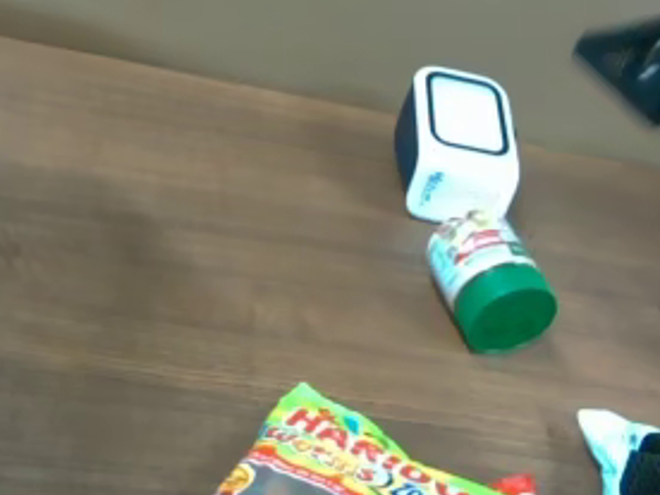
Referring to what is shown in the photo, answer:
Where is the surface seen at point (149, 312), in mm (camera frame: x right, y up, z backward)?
(-119, -42, -502)

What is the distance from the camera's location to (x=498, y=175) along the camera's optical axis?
65.1cm

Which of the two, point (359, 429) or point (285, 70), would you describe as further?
point (285, 70)

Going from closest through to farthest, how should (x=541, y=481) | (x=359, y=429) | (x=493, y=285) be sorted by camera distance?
(x=359, y=429)
(x=541, y=481)
(x=493, y=285)

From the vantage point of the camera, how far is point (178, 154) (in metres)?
0.641

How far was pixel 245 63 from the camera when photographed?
752mm

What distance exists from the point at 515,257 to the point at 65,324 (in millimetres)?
308

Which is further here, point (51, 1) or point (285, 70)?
point (285, 70)

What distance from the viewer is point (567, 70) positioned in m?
0.788

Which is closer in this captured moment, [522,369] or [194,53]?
[522,369]

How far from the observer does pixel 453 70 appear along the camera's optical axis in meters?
0.702

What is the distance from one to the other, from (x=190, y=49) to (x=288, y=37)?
9.6cm

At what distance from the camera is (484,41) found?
0.760 meters

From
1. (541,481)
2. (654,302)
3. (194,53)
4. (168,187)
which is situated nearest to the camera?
(541,481)

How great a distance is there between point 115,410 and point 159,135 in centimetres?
28.8

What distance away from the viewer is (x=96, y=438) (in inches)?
16.64

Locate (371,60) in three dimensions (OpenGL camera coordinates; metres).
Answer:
(0.039, 0.184, -0.764)

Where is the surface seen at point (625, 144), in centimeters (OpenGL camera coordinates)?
(30.9, 11.0, -85.4)

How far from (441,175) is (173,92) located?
0.850ft

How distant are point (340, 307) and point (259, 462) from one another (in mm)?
175

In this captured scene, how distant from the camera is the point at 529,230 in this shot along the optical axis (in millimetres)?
706

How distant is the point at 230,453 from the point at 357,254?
21.5 centimetres

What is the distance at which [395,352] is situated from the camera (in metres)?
0.543
